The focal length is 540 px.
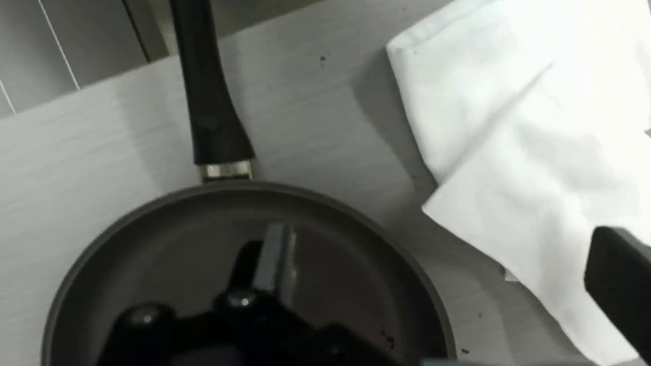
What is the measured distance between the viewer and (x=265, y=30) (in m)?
0.416

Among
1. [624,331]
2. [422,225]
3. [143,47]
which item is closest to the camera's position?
[624,331]

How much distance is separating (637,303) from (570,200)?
0.283 meters

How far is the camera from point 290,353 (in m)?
0.092

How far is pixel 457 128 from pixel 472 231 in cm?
7.9

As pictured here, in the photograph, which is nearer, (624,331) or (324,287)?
(624,331)

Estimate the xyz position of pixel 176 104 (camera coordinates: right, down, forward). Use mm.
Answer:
(-118, -62, 430)

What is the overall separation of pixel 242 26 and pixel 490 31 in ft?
3.569

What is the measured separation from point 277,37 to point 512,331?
316 millimetres

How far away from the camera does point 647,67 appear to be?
40.2cm

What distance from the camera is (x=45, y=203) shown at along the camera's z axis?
1.475 ft

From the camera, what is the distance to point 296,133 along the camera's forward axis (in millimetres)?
432

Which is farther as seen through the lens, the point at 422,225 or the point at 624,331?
the point at 422,225

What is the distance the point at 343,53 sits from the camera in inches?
16.47

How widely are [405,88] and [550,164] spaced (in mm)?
121

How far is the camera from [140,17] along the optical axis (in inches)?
54.29

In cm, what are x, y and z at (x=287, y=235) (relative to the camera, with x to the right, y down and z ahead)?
(-1.1, 1.5, 15.2)

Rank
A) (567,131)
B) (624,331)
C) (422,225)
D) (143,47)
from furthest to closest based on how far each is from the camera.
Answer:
(143,47)
(422,225)
(567,131)
(624,331)

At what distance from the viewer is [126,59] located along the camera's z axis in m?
1.216

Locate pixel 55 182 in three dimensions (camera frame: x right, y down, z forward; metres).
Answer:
(-0.220, 0.000, 0.446)

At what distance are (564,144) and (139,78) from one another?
327 mm

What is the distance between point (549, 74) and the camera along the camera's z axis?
39.4cm

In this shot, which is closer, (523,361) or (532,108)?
(532,108)
